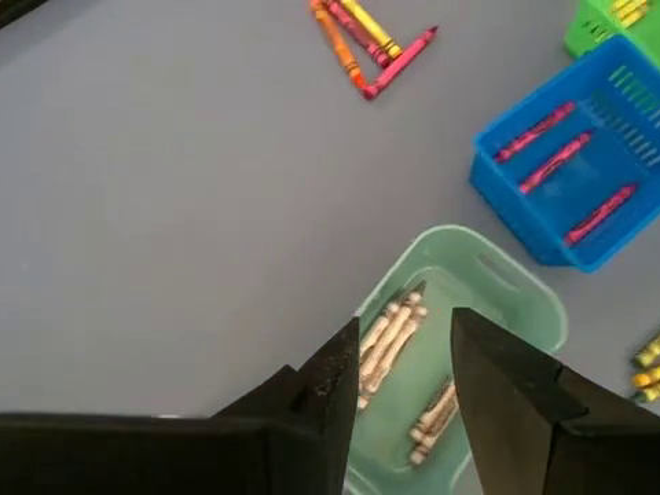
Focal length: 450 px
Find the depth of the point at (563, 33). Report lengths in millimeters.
372 millimeters.
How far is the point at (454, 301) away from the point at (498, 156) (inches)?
4.6 inches.
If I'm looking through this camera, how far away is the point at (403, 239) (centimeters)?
31.9 centimeters.
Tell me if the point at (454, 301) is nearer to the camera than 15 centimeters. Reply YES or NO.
NO.
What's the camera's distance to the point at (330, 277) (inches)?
12.2 inches.
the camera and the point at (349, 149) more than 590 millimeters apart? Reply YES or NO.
NO.
